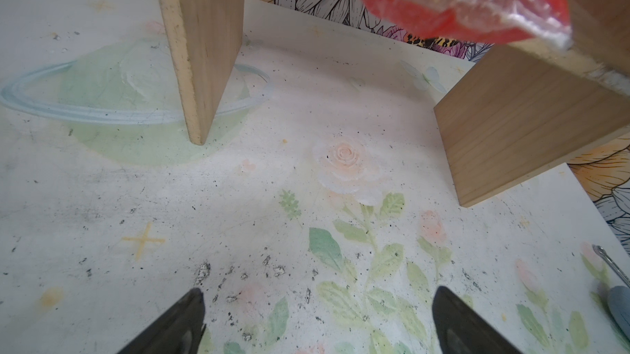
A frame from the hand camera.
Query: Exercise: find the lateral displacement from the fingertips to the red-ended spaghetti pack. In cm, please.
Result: 5.0 centimeters right, roughly.
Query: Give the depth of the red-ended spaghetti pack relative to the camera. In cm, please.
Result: Looks like 7.5 centimeters.
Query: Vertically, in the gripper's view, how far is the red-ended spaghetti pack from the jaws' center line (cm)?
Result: I'd say 9.8 centimeters up.
